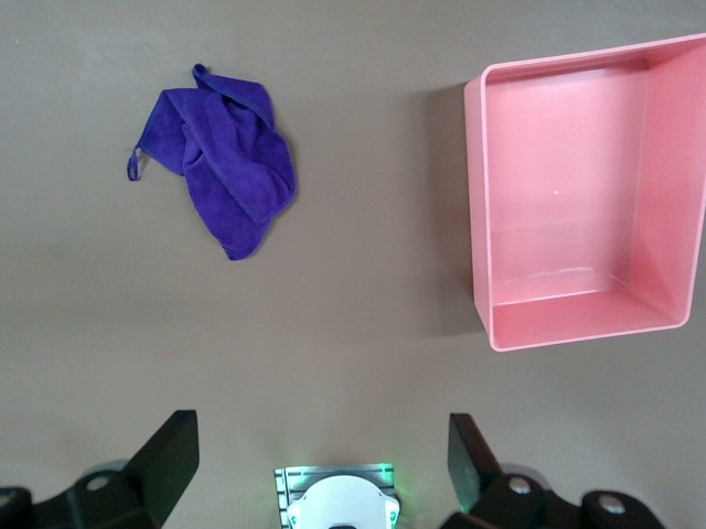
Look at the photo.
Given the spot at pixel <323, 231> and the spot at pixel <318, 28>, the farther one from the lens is the spot at pixel <323, 231>.
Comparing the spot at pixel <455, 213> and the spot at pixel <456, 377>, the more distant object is the spot at pixel <456, 377>.
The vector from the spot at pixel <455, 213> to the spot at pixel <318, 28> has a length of 276mm.
